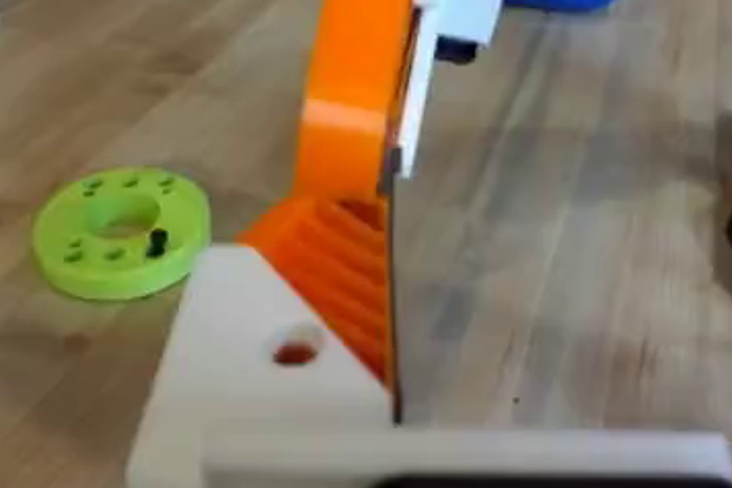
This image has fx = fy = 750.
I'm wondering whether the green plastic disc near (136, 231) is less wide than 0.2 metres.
Yes
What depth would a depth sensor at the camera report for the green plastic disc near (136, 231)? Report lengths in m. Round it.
0.41 metres
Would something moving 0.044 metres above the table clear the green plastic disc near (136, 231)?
Yes
